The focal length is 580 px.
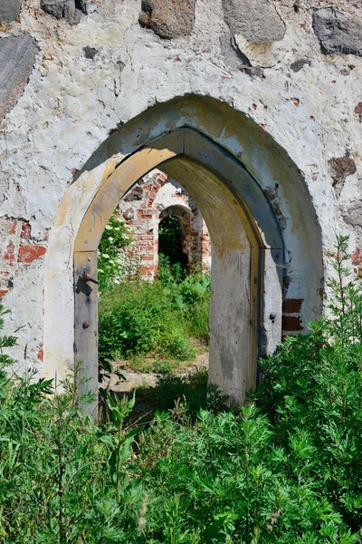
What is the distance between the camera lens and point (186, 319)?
8.55 meters

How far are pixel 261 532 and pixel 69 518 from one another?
2.04 feet

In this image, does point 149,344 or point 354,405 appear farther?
point 149,344

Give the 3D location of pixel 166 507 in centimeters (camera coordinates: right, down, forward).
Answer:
(-4, 73, 182)

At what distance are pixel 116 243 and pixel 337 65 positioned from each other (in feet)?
22.8

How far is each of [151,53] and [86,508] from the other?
7.28 ft

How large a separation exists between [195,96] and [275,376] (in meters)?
1.64

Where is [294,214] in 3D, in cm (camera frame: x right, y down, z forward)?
(70, -36, 362)

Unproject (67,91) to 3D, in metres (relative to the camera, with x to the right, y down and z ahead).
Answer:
(-0.56, -0.89, 2.87)

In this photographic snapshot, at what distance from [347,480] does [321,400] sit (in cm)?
42

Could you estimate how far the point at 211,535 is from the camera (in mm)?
1823

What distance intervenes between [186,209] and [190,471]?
9.74 metres

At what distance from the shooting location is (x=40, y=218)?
286 cm

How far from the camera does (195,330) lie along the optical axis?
8.23 metres

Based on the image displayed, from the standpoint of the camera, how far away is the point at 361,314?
3.19m

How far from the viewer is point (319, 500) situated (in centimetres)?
226

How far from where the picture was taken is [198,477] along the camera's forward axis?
82.1 inches

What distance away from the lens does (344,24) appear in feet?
11.6

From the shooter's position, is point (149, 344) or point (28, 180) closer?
point (28, 180)

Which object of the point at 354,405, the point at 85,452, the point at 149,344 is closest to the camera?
the point at 85,452

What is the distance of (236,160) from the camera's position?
3.47 m

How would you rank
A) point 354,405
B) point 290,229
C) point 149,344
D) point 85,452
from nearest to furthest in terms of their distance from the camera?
point 85,452
point 354,405
point 290,229
point 149,344

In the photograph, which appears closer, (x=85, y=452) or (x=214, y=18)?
(x=85, y=452)
